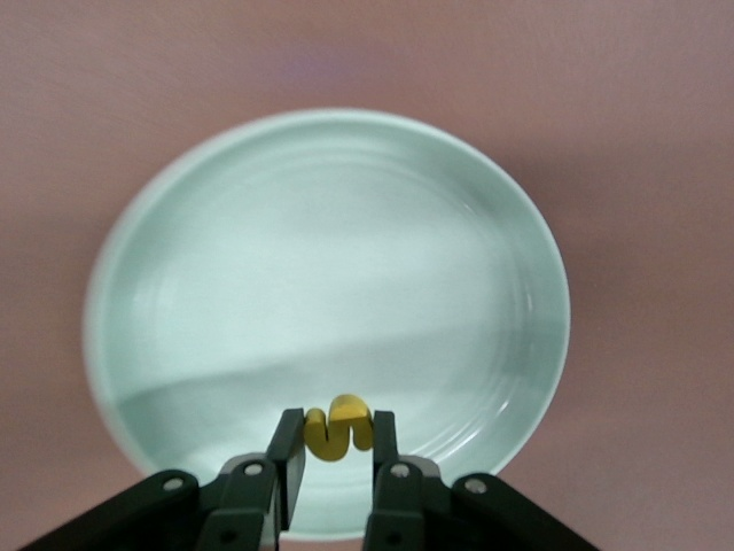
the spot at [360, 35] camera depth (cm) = 17.2
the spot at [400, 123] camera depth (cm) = 15.9
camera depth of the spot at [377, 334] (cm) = 20.9
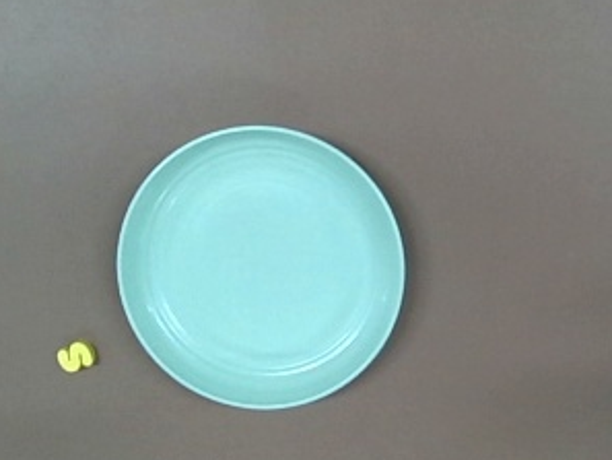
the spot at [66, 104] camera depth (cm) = 57.8
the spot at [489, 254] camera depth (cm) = 56.0
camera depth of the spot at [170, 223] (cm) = 57.1
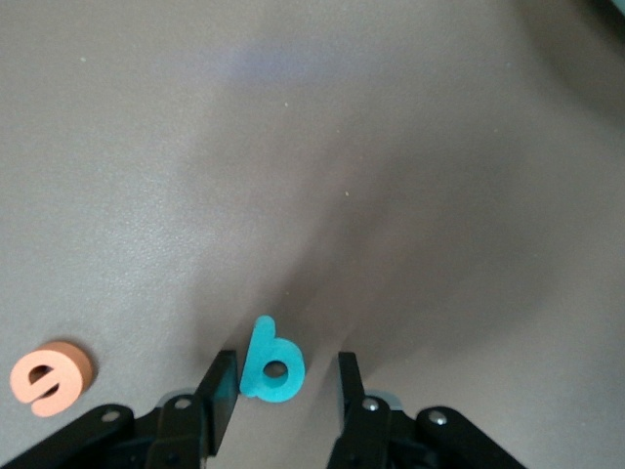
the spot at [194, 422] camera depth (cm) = 10.8
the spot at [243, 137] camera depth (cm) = 14.6
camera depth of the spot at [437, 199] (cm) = 15.4
